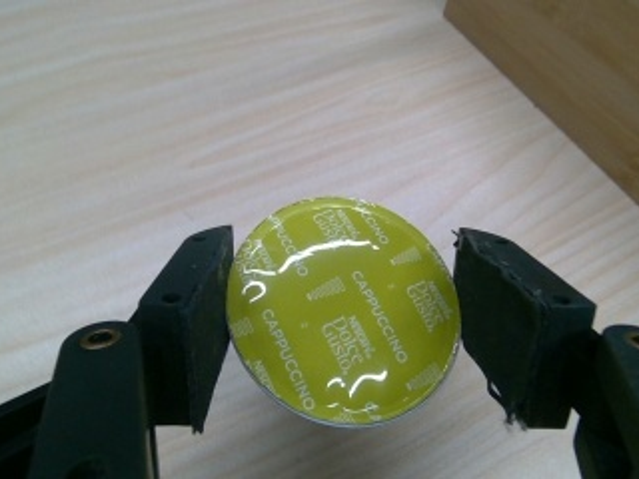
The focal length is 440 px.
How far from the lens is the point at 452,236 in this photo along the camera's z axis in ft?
0.585

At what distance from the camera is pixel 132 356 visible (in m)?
0.061

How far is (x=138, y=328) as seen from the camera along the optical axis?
68 mm

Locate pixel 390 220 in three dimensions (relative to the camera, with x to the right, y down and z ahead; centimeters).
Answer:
(1.5, -0.4, 9.3)

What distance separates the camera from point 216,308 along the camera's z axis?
0.081 meters

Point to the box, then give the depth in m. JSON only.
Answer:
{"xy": [606, 110], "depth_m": 0.188}

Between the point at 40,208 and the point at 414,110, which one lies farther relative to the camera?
the point at 414,110

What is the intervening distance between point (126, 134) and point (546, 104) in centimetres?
20.3

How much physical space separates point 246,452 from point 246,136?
0.134m

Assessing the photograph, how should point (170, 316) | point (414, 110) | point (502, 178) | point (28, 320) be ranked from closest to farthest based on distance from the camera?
1. point (170, 316)
2. point (28, 320)
3. point (502, 178)
4. point (414, 110)

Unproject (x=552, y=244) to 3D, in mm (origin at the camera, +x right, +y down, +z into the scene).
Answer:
(95, 2, 178)

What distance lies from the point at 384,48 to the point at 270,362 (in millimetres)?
214

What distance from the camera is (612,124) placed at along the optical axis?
0.188 metres

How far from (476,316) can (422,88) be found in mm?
166

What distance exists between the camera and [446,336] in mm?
83

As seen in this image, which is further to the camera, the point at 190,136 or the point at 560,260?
the point at 190,136

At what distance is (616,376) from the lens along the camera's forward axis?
61mm

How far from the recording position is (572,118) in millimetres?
204

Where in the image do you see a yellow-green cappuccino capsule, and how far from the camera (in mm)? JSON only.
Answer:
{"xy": [344, 308], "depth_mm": 82}
